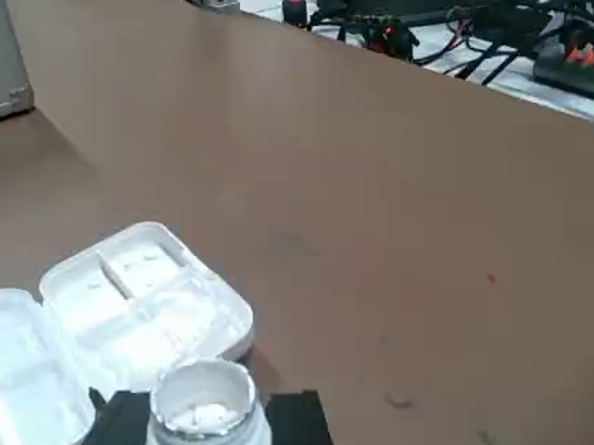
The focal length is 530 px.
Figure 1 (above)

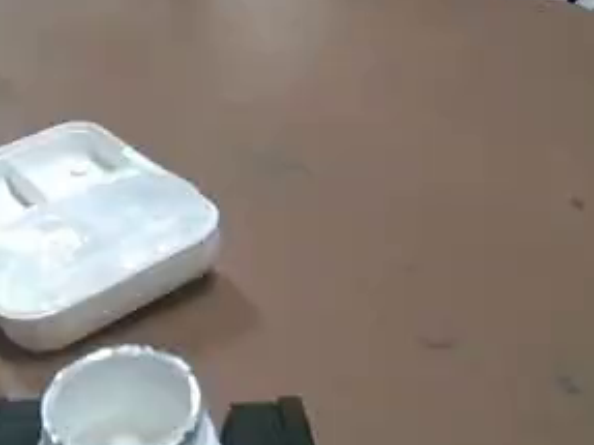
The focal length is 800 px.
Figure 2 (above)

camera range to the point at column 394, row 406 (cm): 21.3
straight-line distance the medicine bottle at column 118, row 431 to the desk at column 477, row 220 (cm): 20.0
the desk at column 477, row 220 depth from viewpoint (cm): 29.6
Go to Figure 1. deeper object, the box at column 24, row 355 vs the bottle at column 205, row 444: box
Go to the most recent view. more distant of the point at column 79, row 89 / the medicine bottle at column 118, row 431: point at column 79, row 89
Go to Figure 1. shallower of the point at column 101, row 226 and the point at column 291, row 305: point at column 291, row 305
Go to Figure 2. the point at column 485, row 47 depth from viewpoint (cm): 46.6
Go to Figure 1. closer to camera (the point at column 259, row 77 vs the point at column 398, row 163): point at column 398, row 163
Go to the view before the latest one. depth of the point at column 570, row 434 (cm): 22.0
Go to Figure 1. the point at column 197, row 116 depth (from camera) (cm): 46.5
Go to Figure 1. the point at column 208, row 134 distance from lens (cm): 43.7
